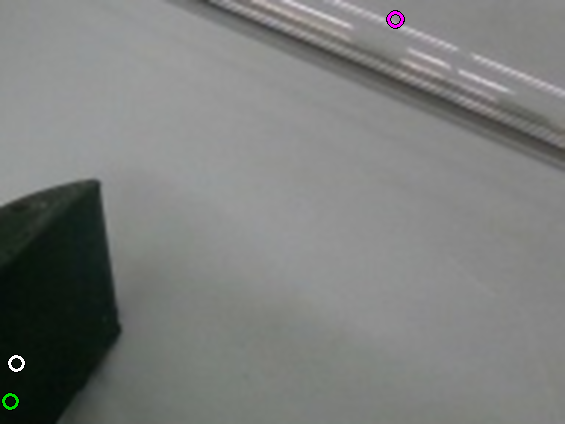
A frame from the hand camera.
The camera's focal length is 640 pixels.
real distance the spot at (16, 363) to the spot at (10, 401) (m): 0.004
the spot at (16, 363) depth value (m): 0.085
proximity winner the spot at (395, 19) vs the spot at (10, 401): spot at (10, 401)
